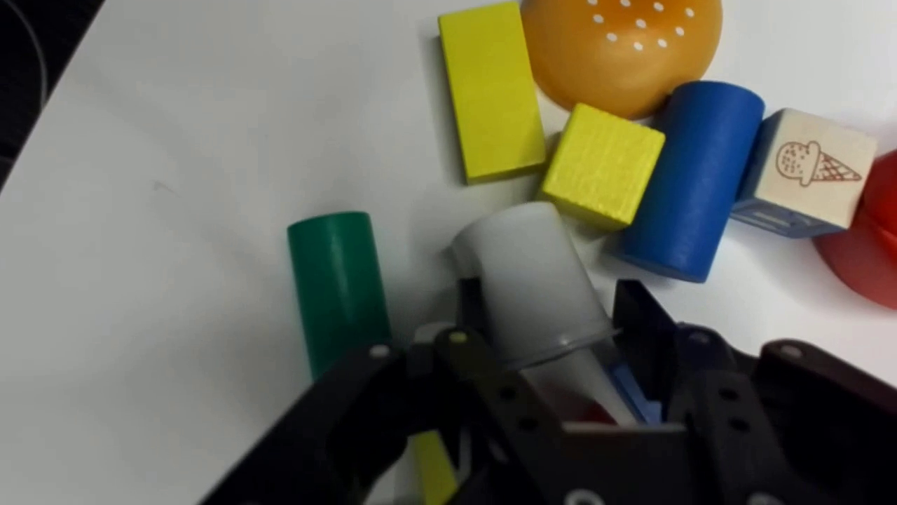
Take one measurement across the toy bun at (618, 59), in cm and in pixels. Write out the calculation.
Physical span ≈ 6.6 cm
Edge pixels: (530, 59), (712, 59)
Span in pixels = 712 - 530 = 182 px
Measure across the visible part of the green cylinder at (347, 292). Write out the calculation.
Physical span ≈ 2.8 cm
Edge pixels: (298, 301), (383, 286)
Span in pixels = sqrt((383 - 298)^2 + (301 - 286)^2) = 86 px
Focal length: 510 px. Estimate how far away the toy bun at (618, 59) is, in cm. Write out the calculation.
Distance = focal length * physical span / span in pixels = 510 * 6.6 / 182 = 18.5 cm
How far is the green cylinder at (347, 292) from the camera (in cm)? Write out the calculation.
Distance = focal length * physical span / span in pixels = 510 * 2.8 / 86 = 16.6 cm
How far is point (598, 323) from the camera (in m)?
0.151
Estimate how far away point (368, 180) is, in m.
0.196
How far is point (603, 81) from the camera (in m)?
0.184
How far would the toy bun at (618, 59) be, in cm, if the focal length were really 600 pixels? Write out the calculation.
Distance = focal length * physical span / span in pixels = 600 * 6.6 / 182 = 21.8 cm
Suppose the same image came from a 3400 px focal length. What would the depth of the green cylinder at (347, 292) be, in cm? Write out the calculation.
Distance = focal length * physical span / span in pixels = 3400 * 2.8 / 86 = 110.7 cm
